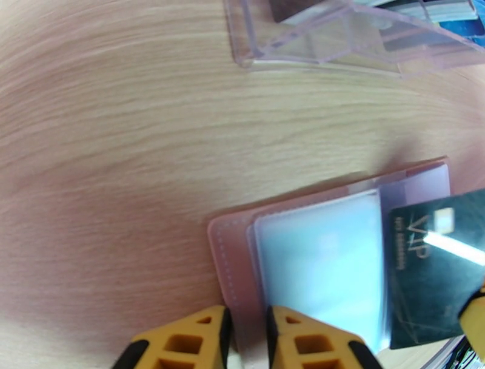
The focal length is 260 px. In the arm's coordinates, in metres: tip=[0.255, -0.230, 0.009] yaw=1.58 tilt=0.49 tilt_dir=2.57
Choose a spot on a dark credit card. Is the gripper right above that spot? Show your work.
Dark credit card: at (430, 273)
Going straight down, the gripper lands at: (248, 311)
Error right in the image ≈ 0.077 m
Error up in the image ≈ 0.010 m
Image right, in the arm's axes = (cos(yaw), sin(yaw)) = (cos(1.58), sin(1.58)) = (-0.009, 1.000)
Image up, in the arm's axes = (-sin(yaw), cos(yaw)) = (-1.000, -0.009)
Move = error right * image right + error up * image up = 0.077 * (-0.009, 1.000) + 0.010 * (-1.000, -0.009) = (-0.011, 0.077) m
Target = tip + move = (0.255, -0.230) + (-0.011, 0.077) = (0.244, -0.153) m
Distance to move = sqrt((-0.011)^2 + 0.077^2) = 0.078 m
Lined up (within 0.02 m)? 0.078 >= 0.02, so no
